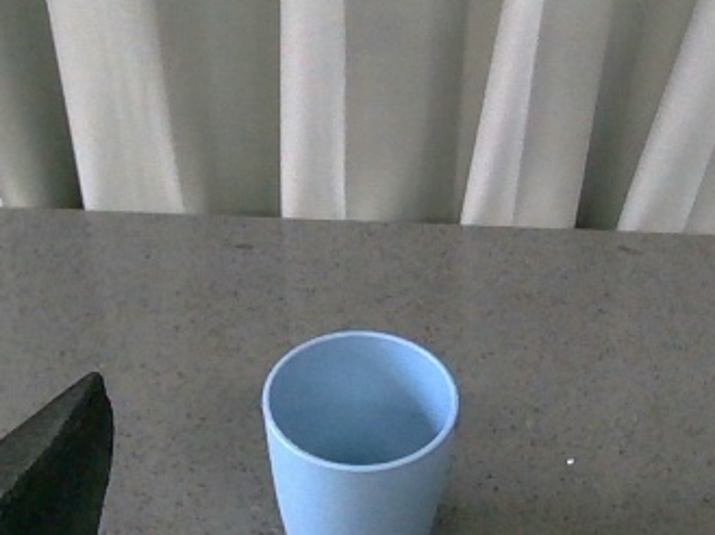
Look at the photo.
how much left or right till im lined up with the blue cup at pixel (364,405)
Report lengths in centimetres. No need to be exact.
2 centimeters to the left
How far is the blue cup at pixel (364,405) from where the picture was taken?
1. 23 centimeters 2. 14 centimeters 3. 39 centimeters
3
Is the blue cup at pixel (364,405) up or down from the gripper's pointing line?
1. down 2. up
1
